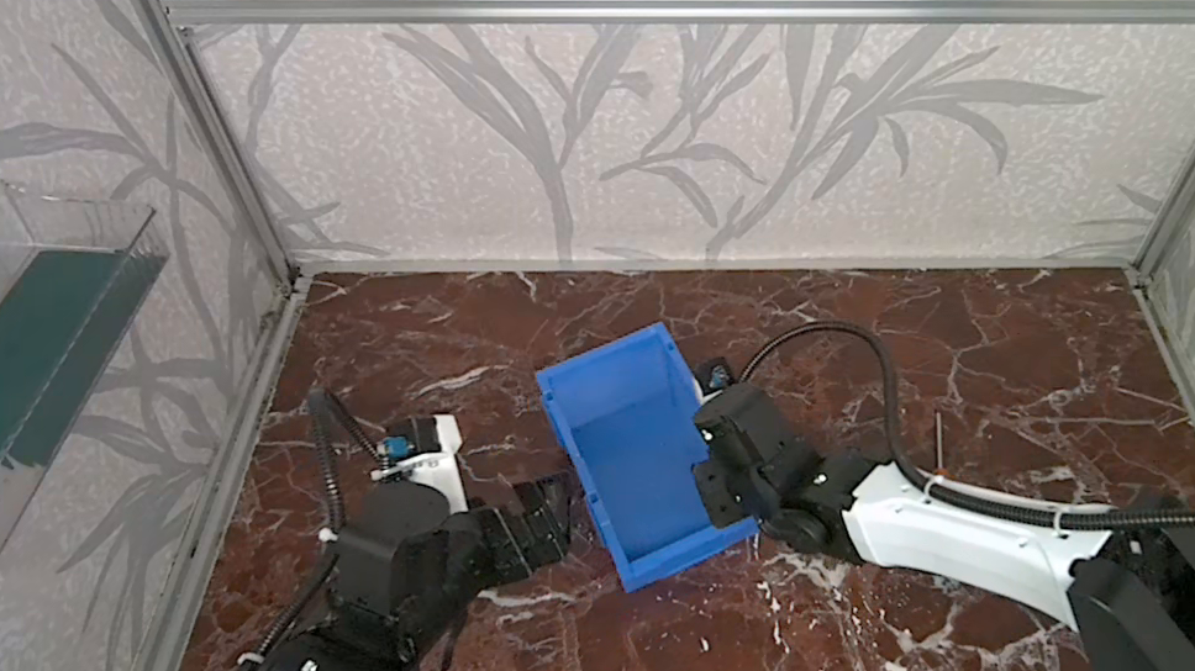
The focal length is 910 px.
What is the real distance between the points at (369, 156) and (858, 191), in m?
0.626
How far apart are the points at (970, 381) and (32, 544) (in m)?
0.996
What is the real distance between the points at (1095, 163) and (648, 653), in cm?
82.4
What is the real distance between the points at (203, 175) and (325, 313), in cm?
21.8
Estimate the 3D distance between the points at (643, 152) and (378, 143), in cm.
32.8
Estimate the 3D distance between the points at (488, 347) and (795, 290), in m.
0.409
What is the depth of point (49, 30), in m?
0.827
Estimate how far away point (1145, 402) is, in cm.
110.3
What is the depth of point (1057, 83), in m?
1.075
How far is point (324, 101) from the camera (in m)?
1.075
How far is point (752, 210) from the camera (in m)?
1.213
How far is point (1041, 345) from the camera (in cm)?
116.8
